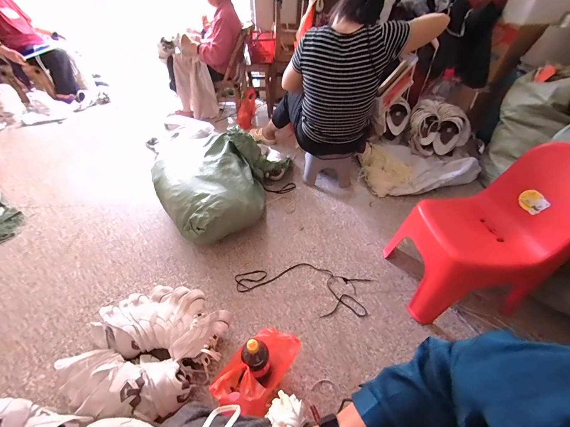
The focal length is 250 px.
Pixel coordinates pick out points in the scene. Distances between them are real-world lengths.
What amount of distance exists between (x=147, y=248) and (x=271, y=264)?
1.892 feet

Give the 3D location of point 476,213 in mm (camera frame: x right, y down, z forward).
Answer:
(691, 1, 914)

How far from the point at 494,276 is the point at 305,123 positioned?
94.7cm

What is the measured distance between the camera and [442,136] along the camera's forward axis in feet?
5.308

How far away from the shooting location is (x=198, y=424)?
403 millimetres

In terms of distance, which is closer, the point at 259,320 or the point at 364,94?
the point at 259,320

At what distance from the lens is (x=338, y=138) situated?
49.06 inches

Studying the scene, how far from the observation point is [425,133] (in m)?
1.595

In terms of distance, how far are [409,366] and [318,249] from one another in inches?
34.03

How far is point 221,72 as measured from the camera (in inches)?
72.94

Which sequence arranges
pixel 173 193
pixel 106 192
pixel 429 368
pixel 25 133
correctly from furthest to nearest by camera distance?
pixel 25 133 → pixel 106 192 → pixel 173 193 → pixel 429 368

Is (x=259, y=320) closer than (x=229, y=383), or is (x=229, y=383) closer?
(x=229, y=383)

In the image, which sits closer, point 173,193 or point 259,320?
point 259,320

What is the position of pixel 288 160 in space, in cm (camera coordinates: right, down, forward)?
(2.4, -32.1, 152.5)

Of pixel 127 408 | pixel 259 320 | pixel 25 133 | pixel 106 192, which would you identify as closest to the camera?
pixel 127 408

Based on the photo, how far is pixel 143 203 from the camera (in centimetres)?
133.9

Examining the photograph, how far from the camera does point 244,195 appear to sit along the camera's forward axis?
111.3 centimetres

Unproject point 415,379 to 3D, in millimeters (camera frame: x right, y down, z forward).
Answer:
(148, 189, 289)

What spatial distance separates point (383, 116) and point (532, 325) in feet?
4.307

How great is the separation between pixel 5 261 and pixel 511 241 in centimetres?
193.1

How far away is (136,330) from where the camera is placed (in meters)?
0.783

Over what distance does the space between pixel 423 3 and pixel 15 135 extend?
297.9 cm

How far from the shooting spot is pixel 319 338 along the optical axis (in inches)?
35.48
